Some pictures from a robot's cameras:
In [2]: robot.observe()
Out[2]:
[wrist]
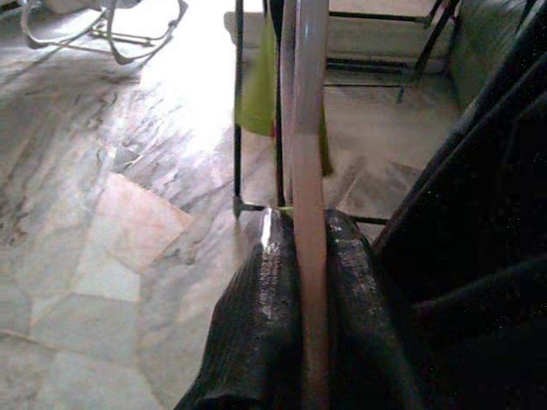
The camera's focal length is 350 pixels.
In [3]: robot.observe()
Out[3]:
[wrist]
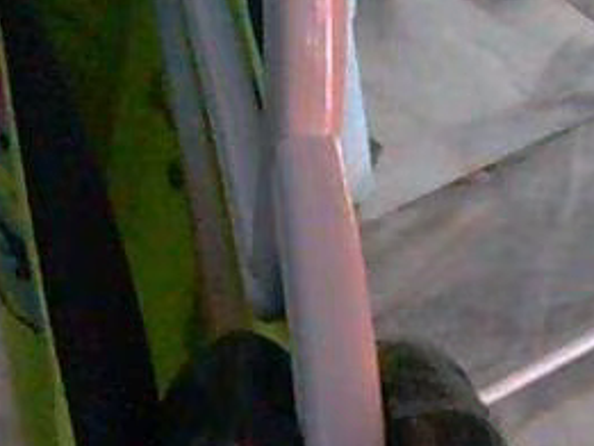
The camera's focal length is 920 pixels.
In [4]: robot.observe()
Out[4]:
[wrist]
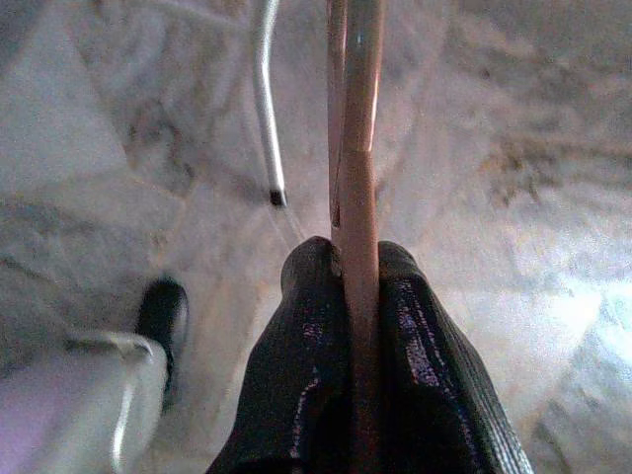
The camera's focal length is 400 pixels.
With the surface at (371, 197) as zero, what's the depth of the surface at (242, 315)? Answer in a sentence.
Relative to the camera, the surface at (242, 315) is deeper than the surface at (371, 197) by 55.3 cm.
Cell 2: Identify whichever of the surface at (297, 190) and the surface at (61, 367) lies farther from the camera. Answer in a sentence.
Between the surface at (297, 190) and the surface at (61, 367), the greater distance from the camera belongs to the surface at (61, 367).
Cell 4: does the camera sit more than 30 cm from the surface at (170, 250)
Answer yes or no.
Yes.
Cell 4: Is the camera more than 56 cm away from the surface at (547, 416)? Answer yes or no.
Yes.
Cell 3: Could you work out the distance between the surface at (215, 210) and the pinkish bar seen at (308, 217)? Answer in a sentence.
As the crow flies, the surface at (215, 210) to the pinkish bar seen at (308, 217) is 3.5 cm.
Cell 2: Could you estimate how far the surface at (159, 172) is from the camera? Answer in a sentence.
The estimated depth of the surface at (159, 172) from the camera is 106.3 cm.
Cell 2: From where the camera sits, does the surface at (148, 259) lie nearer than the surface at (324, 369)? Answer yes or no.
No.
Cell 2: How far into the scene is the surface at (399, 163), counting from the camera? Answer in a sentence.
The camera's distance to the surface at (399, 163) comes out to 108.3 cm.
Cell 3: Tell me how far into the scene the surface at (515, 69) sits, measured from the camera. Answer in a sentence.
Relative to the camera, the surface at (515, 69) sits at a depth of 127.0 cm.
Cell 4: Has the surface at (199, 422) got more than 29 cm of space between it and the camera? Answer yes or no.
Yes.
